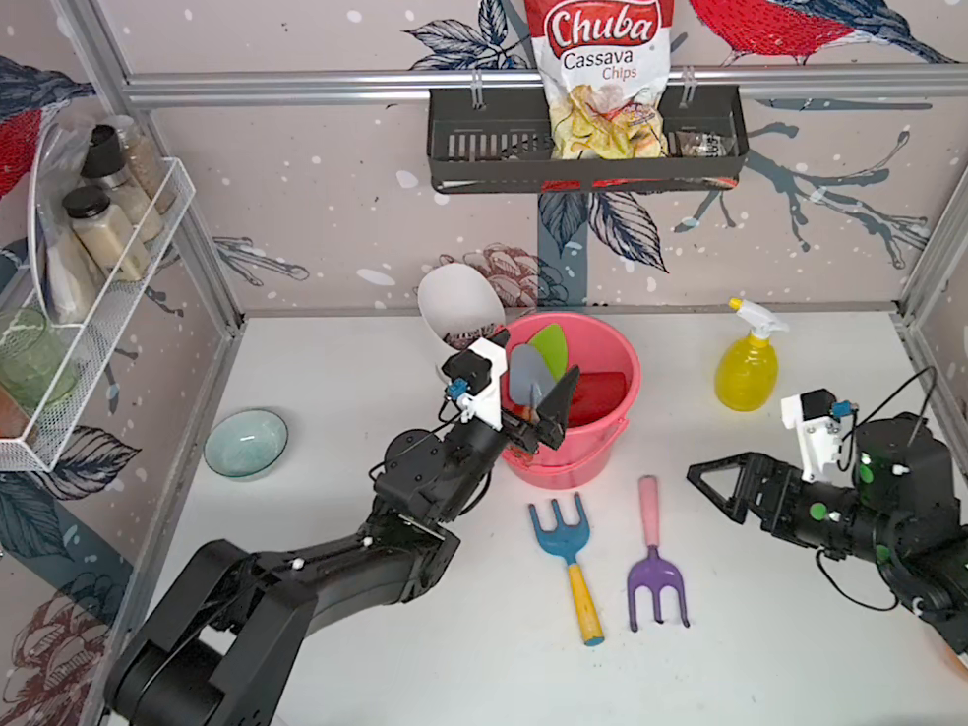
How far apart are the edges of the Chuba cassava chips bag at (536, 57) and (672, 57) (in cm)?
16.1
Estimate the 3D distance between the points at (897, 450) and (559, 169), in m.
0.529
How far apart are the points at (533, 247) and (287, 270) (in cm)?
42.2
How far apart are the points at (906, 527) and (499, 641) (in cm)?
51.4
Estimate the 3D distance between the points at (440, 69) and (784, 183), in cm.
55.6
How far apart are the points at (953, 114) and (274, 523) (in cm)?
111.8
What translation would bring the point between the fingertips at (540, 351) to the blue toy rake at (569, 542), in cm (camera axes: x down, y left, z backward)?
24.6, -3.8, -15.8
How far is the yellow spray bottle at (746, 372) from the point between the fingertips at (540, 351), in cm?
46.5
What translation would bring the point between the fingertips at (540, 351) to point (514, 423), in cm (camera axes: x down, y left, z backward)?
7.4, 2.7, 6.1
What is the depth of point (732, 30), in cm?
93.8
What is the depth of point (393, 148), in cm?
102.8
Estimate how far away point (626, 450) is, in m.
1.061
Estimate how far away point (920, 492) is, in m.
0.551
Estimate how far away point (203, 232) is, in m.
1.140
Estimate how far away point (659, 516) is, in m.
0.978
